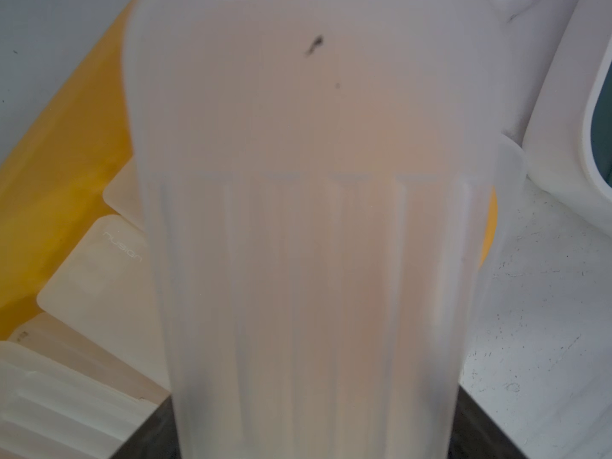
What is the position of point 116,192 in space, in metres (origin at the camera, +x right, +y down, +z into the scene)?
(-0.122, -0.022, 0.192)

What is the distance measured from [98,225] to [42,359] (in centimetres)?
8.4

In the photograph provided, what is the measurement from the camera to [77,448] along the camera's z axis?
18.0cm

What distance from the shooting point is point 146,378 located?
202 mm

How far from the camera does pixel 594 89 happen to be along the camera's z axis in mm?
199

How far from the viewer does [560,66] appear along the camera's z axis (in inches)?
9.61

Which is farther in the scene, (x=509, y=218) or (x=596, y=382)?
(x=596, y=382)

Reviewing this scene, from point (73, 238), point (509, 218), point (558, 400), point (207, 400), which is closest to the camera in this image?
point (207, 400)

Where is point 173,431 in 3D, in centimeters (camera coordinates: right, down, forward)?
(-3.4, 4.9, 7.6)

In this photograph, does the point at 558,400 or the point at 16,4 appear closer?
the point at 16,4

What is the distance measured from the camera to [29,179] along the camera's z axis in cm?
15.3

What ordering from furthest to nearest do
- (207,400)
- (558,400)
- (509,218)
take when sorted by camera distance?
(558,400)
(509,218)
(207,400)

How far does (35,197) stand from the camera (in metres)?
0.16

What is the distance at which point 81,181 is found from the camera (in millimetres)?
178

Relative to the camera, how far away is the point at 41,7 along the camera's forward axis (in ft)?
0.66

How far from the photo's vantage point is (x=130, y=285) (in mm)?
197

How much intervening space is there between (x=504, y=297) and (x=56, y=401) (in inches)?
14.29

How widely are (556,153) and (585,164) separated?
2.5 centimetres

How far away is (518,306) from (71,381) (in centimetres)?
37.6

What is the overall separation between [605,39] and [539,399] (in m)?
0.32

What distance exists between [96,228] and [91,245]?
11 millimetres

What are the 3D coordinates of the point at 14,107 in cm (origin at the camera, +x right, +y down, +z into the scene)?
(-19.3, -7.6, 20.2)
